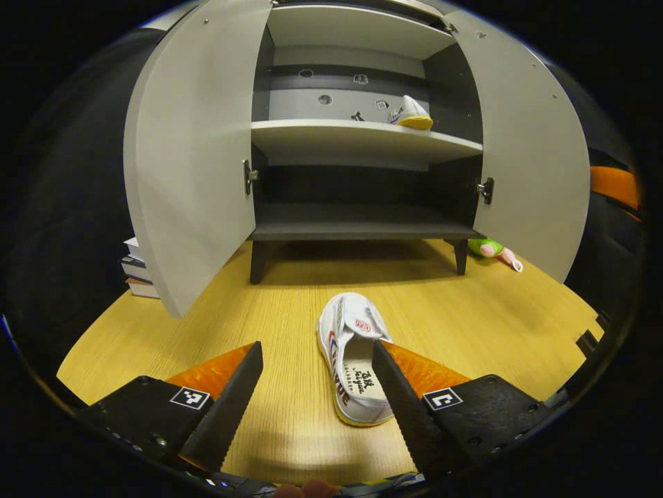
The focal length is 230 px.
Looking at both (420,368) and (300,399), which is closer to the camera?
(420,368)

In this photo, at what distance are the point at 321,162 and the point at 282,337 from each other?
35.9 centimetres

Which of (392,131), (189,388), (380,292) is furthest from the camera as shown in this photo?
(380,292)

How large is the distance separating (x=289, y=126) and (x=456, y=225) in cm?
29.5

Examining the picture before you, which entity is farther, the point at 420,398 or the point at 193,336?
the point at 193,336

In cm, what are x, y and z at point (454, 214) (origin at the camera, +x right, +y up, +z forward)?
(22.6, 7.2, 35.8)

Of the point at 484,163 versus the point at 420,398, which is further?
the point at 484,163

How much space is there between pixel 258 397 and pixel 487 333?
279mm

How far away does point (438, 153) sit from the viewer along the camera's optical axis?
0.303 meters

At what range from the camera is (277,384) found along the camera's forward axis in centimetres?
16.7

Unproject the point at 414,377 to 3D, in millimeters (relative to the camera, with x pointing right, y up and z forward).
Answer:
(43, -74, 89)

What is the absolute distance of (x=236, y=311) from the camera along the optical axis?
254 millimetres

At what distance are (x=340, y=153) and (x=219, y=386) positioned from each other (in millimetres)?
406

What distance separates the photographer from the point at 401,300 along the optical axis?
289mm

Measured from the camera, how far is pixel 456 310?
10.31 inches

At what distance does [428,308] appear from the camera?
0.271 metres

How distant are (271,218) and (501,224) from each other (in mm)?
340

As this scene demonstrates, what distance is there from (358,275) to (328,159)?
258mm

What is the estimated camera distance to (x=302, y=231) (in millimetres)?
282

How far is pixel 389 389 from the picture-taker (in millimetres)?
96

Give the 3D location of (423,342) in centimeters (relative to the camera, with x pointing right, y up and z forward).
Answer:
(10.5, -12.0, 21.6)

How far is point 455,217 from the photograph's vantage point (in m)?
0.356

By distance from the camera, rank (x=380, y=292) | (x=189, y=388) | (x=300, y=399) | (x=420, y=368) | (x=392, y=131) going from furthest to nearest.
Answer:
(x=380, y=292) > (x=392, y=131) > (x=300, y=399) > (x=420, y=368) > (x=189, y=388)
